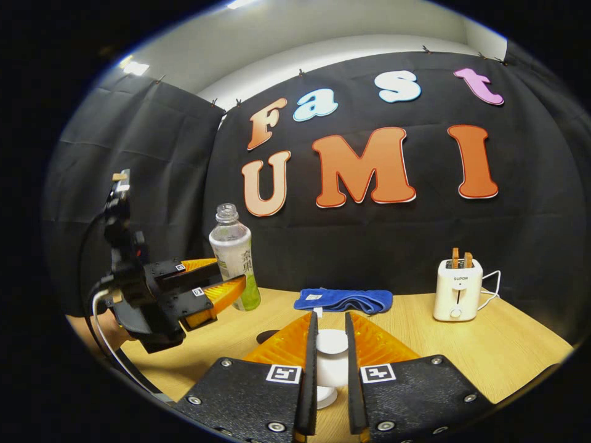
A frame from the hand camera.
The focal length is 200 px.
From this vantage point, how far off is the white teacup lid near x=332, y=343?
=> 10.1cm.
What's the 3D distance the toaster near x=457, y=288 to the white teacup lid near x=332, y=343?
=> 37.3cm.
Depth check: is point x=411, y=88 in front of the toaster near x=457, y=288 from the camera's point of view?
=> Nope.
